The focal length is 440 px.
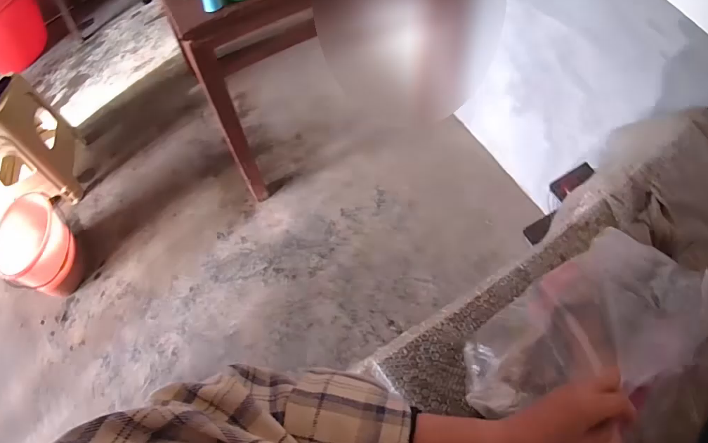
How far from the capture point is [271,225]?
1.605 meters

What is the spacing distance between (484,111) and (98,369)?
1.772 metres

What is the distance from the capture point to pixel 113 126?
6.415ft

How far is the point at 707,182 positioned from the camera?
1.991 feet

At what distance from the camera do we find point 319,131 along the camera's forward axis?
5.736 feet

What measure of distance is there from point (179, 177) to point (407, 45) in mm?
1090

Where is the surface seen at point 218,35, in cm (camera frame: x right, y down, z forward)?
(-36.8, -48.2, 103.3)

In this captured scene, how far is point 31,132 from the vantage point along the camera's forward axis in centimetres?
156.1

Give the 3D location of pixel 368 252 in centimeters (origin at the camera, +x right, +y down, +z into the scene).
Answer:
(5.0, 10.8, 151.6)

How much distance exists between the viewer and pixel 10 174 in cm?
175.6

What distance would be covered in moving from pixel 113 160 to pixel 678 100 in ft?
7.175

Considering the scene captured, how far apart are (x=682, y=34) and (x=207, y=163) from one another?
68.07 inches

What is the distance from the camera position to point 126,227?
1678 mm

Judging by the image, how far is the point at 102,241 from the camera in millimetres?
1671

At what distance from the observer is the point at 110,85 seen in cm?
217.5

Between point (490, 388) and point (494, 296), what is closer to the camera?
point (490, 388)

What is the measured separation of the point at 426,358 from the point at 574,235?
29.6 centimetres

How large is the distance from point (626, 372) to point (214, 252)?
1.454 metres

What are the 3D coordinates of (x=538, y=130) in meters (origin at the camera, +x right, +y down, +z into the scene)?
(0.597, -0.297, 1.302)
